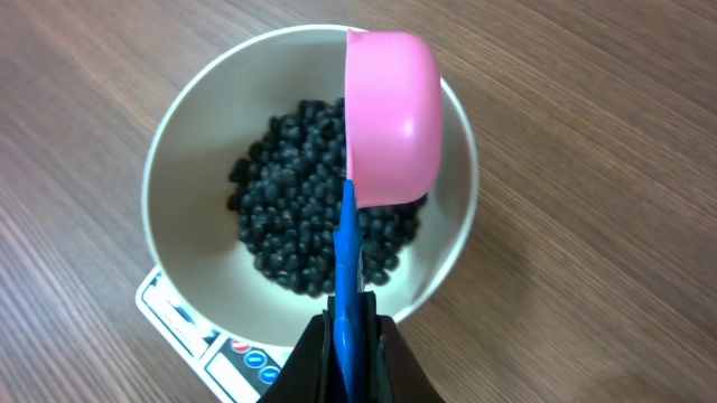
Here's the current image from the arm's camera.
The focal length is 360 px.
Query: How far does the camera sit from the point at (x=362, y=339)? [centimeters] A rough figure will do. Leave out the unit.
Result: 8
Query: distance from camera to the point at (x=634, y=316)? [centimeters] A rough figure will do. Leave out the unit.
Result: 23
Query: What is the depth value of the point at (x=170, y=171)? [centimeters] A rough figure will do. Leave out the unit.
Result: 20
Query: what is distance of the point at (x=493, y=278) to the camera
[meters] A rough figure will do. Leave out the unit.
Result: 0.25
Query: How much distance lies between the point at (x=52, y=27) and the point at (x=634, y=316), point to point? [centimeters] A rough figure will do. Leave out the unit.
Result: 56
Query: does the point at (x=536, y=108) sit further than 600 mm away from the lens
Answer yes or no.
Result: no
